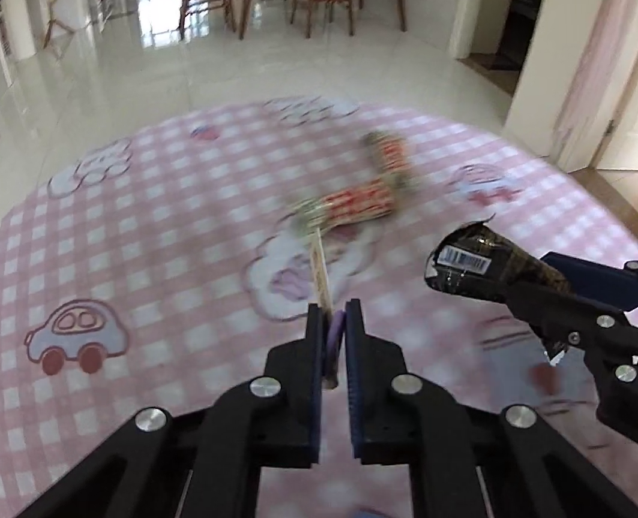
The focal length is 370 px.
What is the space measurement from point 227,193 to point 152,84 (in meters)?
2.072

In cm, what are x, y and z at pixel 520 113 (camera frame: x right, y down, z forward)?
(100.7, -70.5, 154.1)

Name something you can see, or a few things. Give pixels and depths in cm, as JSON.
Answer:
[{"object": "yellow tag", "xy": [320, 267], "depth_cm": 14.3}]

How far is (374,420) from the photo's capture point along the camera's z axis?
74 millimetres

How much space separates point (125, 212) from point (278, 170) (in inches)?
4.33

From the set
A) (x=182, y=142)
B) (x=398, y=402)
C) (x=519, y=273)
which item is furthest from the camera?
(x=182, y=142)

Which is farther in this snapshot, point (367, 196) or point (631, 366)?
point (367, 196)

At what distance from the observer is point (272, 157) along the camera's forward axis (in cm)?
26.1

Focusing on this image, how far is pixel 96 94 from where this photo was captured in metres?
1.771

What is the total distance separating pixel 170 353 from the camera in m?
0.164

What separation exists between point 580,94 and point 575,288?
5.226 feet

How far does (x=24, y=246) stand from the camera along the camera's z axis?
19.4 centimetres

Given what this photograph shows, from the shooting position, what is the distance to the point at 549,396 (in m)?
0.154

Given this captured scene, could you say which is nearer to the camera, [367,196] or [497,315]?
[497,315]

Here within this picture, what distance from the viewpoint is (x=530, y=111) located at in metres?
1.478

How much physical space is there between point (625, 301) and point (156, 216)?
0.885 ft

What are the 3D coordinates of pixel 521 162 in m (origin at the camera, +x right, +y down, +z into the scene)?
(0.174, -0.080, 0.275)

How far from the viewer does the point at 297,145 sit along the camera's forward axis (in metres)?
0.272
